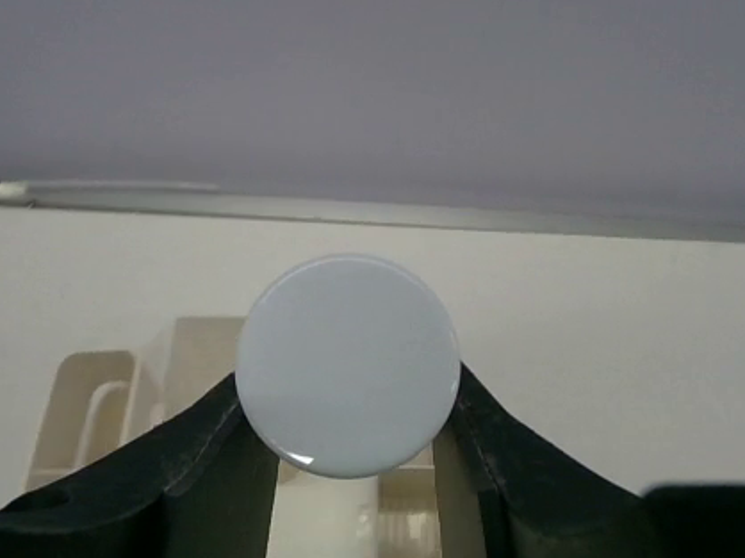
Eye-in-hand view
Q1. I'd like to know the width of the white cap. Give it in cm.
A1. 3.3 cm

